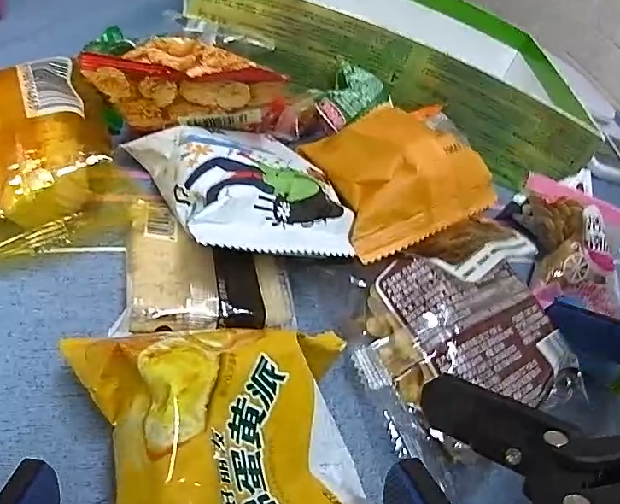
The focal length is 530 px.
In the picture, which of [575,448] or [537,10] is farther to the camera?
[537,10]

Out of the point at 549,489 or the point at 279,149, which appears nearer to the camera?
the point at 549,489

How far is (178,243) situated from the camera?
0.630 ft

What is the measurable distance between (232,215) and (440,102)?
194mm

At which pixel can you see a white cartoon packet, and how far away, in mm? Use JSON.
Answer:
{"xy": [253, 194], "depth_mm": 180}

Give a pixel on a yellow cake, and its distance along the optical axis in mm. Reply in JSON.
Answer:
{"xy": [31, 152], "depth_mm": 166}

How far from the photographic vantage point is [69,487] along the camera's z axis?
130 millimetres

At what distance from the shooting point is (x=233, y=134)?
0.218 metres

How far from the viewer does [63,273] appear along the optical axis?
0.592 feet

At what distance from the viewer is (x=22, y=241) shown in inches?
6.68

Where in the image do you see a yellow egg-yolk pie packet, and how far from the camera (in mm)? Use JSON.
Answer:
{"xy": [228, 476], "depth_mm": 111}

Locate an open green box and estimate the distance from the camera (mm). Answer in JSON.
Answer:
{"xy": [389, 63], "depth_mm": 300}

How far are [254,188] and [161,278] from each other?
45 mm

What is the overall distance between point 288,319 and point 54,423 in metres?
0.086

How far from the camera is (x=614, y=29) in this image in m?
0.723

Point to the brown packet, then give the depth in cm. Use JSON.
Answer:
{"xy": [467, 321], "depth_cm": 19.4}

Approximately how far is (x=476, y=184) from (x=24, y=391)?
18.8 centimetres

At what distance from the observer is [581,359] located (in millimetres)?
226

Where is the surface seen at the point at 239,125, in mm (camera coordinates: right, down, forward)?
(-29, -56, 224)

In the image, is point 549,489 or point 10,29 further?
point 10,29

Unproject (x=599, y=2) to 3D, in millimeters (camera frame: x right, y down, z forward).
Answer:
(514, -441, 744)

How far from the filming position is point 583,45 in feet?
2.590
